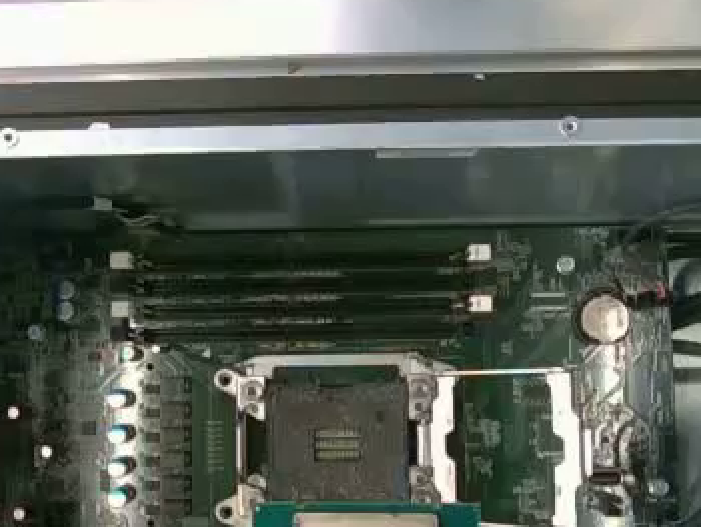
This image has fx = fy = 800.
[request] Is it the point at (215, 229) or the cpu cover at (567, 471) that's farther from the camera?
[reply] The point at (215, 229)
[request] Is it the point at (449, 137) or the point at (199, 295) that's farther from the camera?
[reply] The point at (199, 295)
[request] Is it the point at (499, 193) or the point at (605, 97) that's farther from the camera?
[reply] The point at (499, 193)
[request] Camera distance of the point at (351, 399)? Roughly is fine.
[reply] 331 mm
